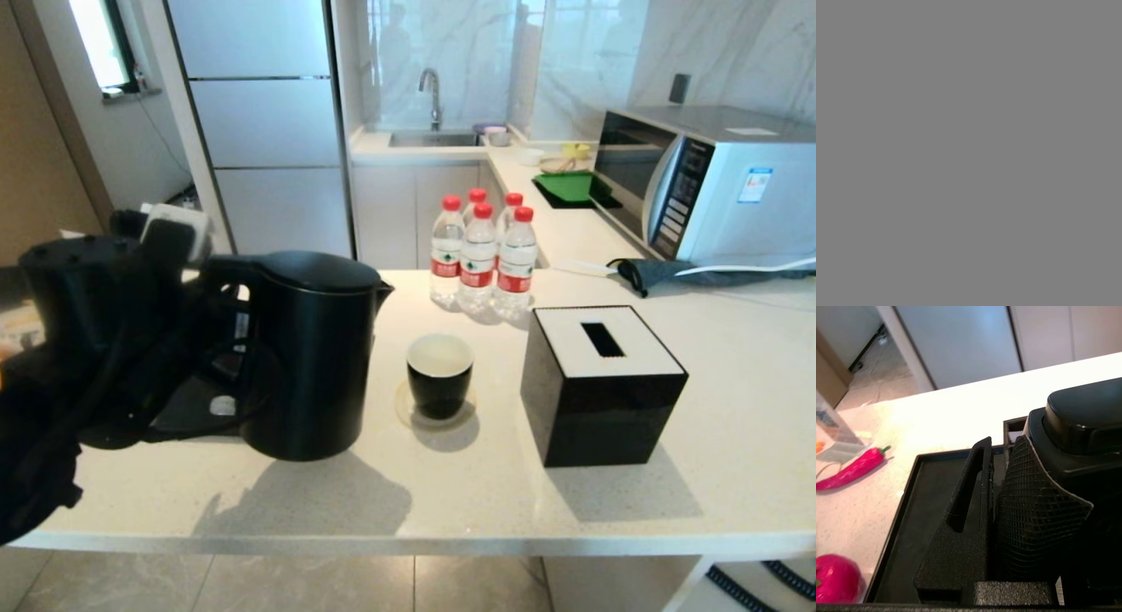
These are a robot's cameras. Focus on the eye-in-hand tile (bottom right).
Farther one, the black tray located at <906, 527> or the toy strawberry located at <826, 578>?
the black tray
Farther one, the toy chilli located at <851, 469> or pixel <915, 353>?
pixel <915, 353>
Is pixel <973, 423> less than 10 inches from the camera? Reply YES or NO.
NO
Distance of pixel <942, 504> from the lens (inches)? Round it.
17 inches
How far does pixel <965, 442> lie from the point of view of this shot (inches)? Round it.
20 inches
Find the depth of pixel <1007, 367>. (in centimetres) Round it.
189 centimetres
